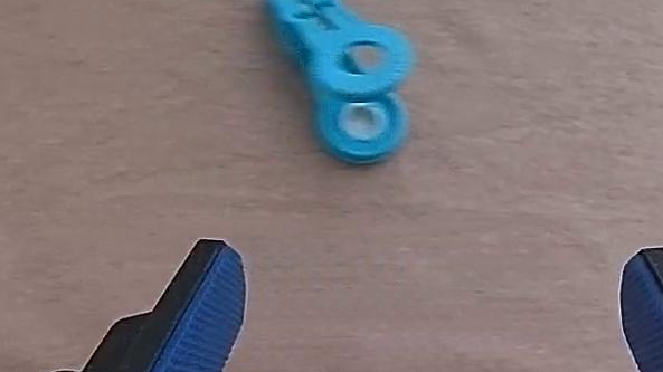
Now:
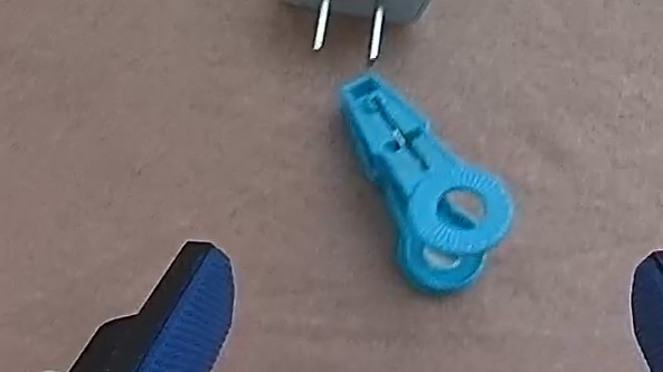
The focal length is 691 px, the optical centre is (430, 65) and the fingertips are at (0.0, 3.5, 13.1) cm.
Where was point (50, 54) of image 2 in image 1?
out of view
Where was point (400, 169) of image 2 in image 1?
[310, 34]
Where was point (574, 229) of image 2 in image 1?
[492, 106]
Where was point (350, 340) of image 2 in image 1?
[274, 211]
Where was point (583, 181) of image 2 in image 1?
[499, 62]
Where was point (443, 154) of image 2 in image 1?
[351, 21]
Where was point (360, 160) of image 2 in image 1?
[279, 40]
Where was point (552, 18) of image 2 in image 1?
out of view
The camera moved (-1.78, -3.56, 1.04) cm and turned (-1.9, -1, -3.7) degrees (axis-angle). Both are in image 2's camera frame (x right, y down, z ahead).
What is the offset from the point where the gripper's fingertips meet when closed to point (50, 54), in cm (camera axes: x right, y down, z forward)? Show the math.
Match in image 1: out of view, so can't triangulate
Estimated depth ≈ 15.1 cm
Right of the camera ≈ -9.3 cm
Down from the camera ≈ -0.3 cm
Offset = (right, down, depth) − fingertips = (-9.3, -0.3, 15.1) − (0.0, 3.5, 13.1) = (-9.3, -3.8, 2.0) cm
Between the fingers? no
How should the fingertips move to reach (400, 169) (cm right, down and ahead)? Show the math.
Match in image 1: (310, 34)
Lens distortion: small
Corrected for the turn = (310, 34) rotated by (1.9, 1, 3.7) degrees = (325, 4)
Parallax in y = 4 − 169 = -165 px
Pixels from centre = 4 − 65 = -61 px
Depth = (focal length × move down − pixels from centre × move ahead) / parallax = (691 × (-3.56) − (-61) × 1.04) / (-165) = (-2459.96 − (-63.44)) / (-165) = -2396.52 / (-165) = 14.5 cm
Right of the camera = (x − centre x) × depth / focal length = (400 − 430) × 14.5 / 691 = -0.6 cm
Down from the camera = (y − centre y) × depth / focal length = (169 − 65) × 14.5 / 691 = 2.2 cm
Offset = (right, down, depth) − fingertips = (-0.6, 2.2, 14.5) − (0.0, 3.5, 13.1) = (-0.6, -1.3, 1.4) cm
Between the fingers? no
